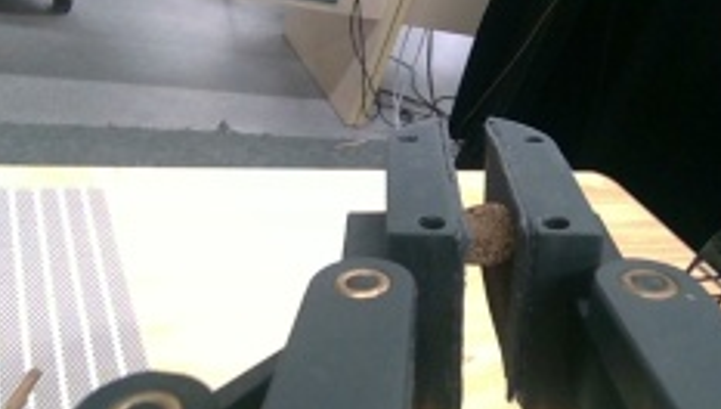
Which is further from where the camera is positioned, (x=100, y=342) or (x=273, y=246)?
(x=273, y=246)

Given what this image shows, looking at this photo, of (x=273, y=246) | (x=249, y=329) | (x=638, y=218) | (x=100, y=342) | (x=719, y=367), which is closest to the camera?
(x=719, y=367)

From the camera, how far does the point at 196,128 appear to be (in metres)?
1.614

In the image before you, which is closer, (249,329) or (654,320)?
(654,320)

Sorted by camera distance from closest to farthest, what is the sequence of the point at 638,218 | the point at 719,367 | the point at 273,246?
the point at 719,367, the point at 273,246, the point at 638,218

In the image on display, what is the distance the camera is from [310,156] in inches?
66.09

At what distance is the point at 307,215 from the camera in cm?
46.6

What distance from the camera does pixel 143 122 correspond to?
156.4 centimetres

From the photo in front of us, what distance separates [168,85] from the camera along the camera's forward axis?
1.726 metres

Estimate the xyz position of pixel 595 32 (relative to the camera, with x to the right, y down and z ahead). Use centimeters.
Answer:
(55.0, -40.0, 150.8)

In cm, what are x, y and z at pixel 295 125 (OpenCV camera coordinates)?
(-16.9, -21.0, 177.4)

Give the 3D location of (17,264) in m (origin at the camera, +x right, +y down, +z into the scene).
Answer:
(-0.174, 0.030, 0.354)

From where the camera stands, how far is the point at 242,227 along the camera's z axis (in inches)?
17.10

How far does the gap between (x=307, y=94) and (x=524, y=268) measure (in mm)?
1893

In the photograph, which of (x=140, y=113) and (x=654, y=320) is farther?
(x=140, y=113)

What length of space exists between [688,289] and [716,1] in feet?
4.941

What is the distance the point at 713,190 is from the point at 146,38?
149.8 cm

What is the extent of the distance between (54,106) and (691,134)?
1379mm

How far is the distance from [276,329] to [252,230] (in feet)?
0.271

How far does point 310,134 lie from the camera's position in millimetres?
1762

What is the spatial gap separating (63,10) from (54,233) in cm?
168.8

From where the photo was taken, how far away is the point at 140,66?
5.756 ft

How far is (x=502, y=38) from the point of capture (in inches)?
59.85
